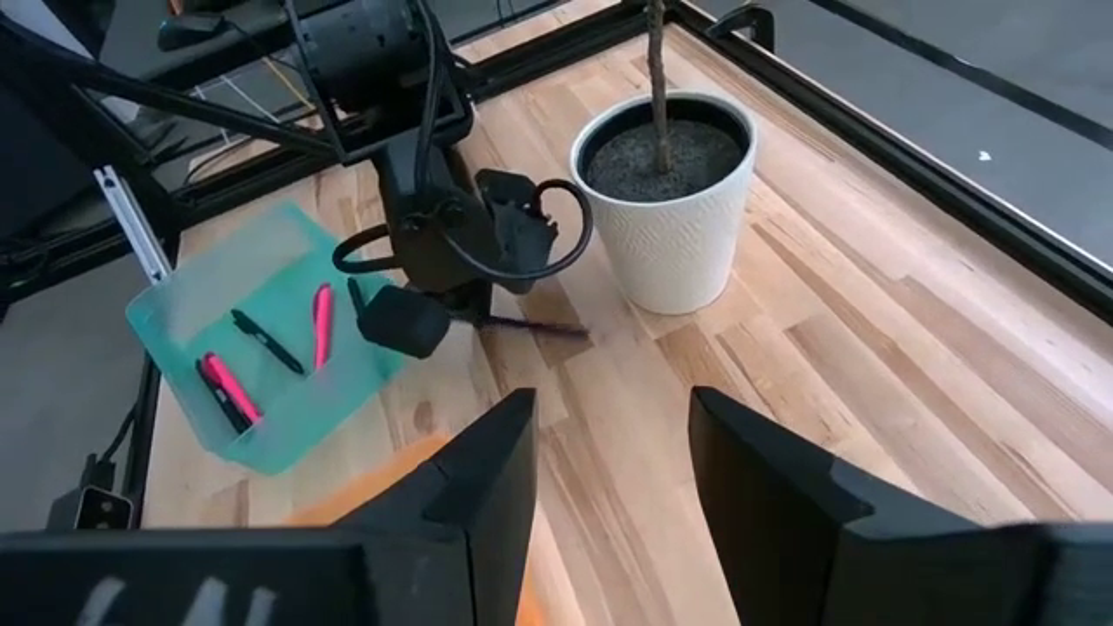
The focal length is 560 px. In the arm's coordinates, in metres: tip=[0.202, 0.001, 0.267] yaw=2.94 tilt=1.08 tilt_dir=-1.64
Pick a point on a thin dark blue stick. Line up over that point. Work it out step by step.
Thin dark blue stick: at (529, 326)
Going straight down, the gripper lands: below the image
Offset right in the image ≈ -0.114 m
Offset up in the image ≈ 0.263 m
Image right, in the arm's axes = (cos(yaw), sin(yaw)) = (cos(2.94), sin(2.94)) = (-0.980, 0.200)
Image up, in the arm's axes = (-sin(yaw), cos(yaw)) = (-0.200, -0.980)
Move = offset right × image right + offset up × image up = -0.114 × (-0.980, 0.200) + 0.263 × (-0.200, -0.980) = (0.059, -0.281) m
Goal = tip + move = (0.202, 0.001) + (0.059, -0.281) = (0.261, -0.280) m
Length of the move = √(0.059² + (-0.281)²) = 0.287 m
Already lined up (within 0.02 m)? 0.287 ≥ 0.02, so no
